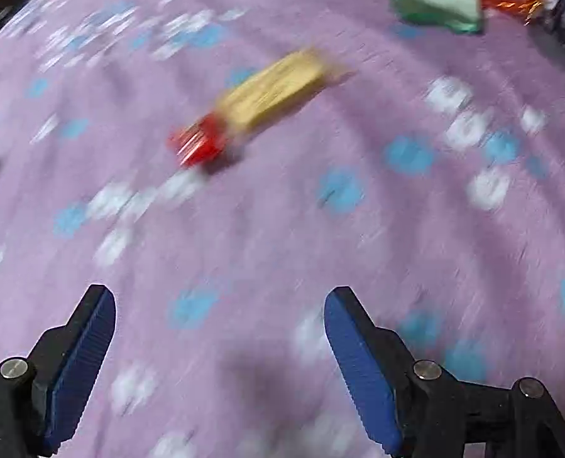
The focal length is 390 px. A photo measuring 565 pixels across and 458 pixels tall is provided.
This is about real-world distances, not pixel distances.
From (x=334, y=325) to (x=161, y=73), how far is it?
0.806 ft

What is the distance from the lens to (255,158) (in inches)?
8.52

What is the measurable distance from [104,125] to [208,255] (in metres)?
0.148

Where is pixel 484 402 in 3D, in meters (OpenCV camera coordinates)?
(0.048, 0.041, 0.075)

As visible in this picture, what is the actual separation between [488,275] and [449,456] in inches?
4.66

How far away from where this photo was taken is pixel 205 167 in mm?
219

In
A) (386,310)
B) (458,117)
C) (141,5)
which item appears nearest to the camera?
(386,310)

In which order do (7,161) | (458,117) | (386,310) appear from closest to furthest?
(386,310), (458,117), (7,161)

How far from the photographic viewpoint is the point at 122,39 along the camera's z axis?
0.322 metres

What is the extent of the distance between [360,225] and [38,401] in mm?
152

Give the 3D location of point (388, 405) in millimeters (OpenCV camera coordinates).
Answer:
(24, 38, 74)

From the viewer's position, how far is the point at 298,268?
17.7cm

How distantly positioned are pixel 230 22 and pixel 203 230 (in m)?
0.204

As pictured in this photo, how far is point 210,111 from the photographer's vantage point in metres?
0.240

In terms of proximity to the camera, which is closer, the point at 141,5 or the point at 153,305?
the point at 153,305

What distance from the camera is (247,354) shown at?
0.523 feet

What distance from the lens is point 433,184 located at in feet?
0.609

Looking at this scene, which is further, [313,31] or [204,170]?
[313,31]

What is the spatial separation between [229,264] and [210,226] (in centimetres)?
2.5

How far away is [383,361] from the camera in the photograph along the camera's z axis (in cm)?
8.5

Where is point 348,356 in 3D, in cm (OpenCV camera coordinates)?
(1.8, 3.4, 9.9)

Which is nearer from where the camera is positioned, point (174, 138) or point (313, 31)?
point (174, 138)

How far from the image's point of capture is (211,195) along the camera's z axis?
208 millimetres
